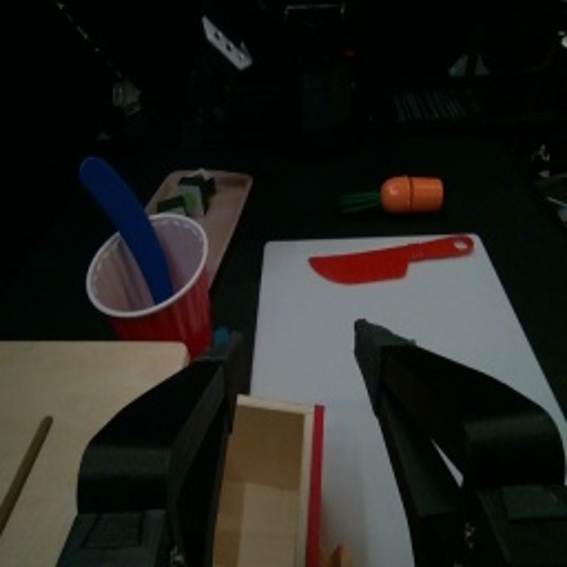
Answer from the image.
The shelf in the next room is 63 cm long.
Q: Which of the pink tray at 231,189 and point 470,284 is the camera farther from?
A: pink tray at 231,189
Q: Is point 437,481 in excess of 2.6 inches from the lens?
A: Yes.
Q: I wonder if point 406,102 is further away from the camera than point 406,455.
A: Yes.
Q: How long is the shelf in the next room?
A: The shelf in the next room is 63 cm long.
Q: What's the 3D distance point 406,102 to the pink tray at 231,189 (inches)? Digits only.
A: 13.6
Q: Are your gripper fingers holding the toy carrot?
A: No, they aren't.
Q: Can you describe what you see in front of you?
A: A dark table holds a white board with a red toy knife on it, and a toy carrot lies just beyond the board. To the left are a red cup with a blue object in it, a tray with green pieces and a pale wooden surface. An open wooden compartment with a red edge sits between my black gripper fingers.
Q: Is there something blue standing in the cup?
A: Yes, there is.
